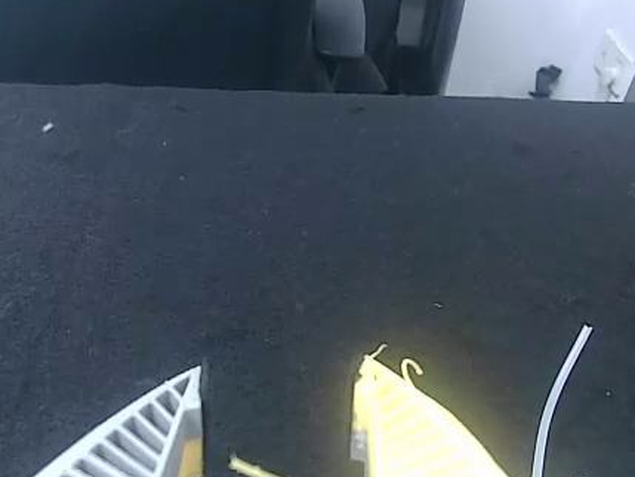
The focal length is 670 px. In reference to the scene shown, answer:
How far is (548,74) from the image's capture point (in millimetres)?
1783

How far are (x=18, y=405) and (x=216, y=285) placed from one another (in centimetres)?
10.5

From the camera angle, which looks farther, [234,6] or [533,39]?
[533,39]

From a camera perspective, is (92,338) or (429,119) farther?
(429,119)

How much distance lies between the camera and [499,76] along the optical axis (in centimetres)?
196.0

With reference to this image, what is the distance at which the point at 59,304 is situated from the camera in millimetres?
311

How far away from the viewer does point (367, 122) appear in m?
0.466

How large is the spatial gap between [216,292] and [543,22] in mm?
1694

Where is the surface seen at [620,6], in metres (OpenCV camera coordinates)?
(0.682, -0.521, 1.577)

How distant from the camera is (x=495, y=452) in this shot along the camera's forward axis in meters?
0.259

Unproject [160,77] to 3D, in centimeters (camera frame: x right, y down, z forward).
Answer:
(-17.4, -17.8, 74.5)

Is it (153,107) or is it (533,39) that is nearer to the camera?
(153,107)

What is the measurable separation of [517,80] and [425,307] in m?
1.729

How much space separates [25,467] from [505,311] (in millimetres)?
218

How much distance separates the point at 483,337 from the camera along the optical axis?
12.16 inches

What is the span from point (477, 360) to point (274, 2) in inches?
20.08

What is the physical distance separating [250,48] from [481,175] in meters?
0.392

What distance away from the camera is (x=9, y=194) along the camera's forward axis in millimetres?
378

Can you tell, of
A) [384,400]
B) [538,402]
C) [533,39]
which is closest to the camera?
[384,400]

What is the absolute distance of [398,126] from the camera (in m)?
0.464

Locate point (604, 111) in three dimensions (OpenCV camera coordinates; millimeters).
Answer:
(203, -89, 493)

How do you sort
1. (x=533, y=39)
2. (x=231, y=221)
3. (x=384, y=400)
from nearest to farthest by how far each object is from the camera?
(x=384, y=400) < (x=231, y=221) < (x=533, y=39)

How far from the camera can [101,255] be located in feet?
1.117
